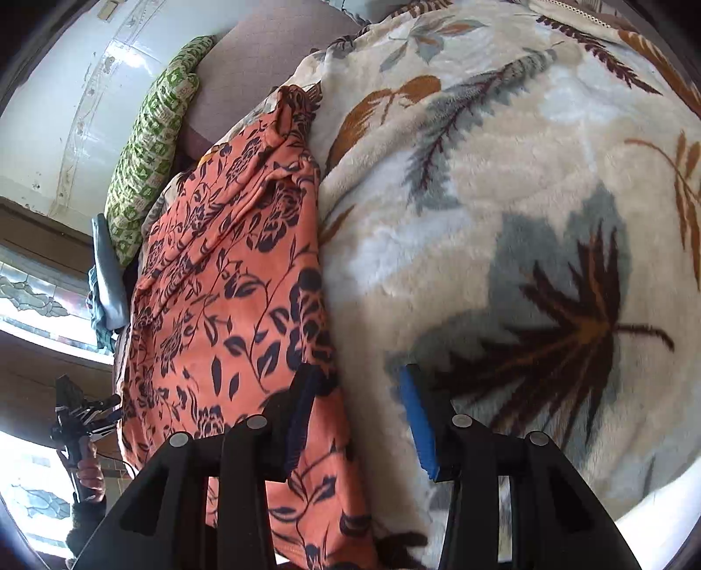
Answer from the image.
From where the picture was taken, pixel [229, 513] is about 42 millimetres away.
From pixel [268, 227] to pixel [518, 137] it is 197 millimetres.
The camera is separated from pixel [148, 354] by 341 millimetres.
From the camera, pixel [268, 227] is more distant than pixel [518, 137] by 81 millimetres.
